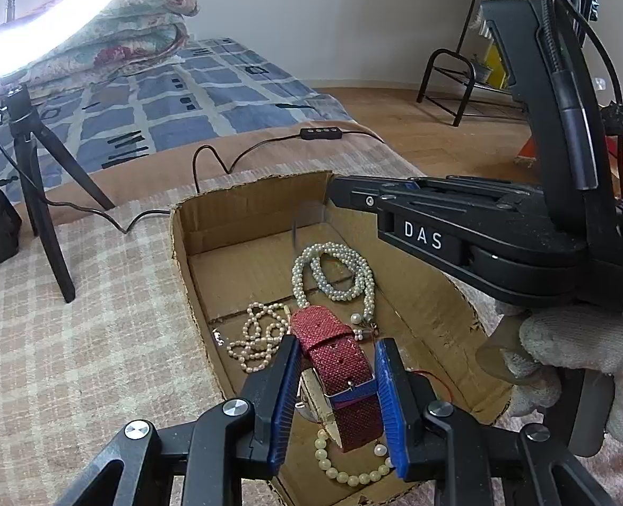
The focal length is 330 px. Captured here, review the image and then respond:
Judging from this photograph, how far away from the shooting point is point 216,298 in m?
0.267

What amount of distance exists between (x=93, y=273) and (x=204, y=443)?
11.18 inches

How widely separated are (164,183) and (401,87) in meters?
1.962

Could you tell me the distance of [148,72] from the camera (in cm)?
76.7

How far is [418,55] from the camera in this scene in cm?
174.1

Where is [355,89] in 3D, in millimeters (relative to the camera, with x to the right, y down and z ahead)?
(241, -947, 1713)

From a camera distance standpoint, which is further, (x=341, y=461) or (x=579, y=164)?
(x=341, y=461)

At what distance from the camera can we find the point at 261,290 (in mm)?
278

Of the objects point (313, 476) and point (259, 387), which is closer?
point (259, 387)

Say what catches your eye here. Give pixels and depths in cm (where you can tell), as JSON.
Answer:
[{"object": "long white pearl necklace", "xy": [335, 273]}, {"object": "dark red woven-strap wristwatch", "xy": [335, 368], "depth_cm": 11.1}, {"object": "smaller cream pearl strand", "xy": [256, 337]}, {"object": "white knitted glove", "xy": [616, 374]}]

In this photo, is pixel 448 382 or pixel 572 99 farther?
pixel 448 382

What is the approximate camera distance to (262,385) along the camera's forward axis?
3.58 inches

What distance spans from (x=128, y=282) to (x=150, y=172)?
185 mm

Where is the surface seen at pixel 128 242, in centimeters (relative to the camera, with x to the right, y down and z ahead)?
(-19.2, -1.3, 30.4)

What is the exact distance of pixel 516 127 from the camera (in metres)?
1.882

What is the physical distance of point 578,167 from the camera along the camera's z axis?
6.9 centimetres

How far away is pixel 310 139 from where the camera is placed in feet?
1.600

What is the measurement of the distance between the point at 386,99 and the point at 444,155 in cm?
62.1
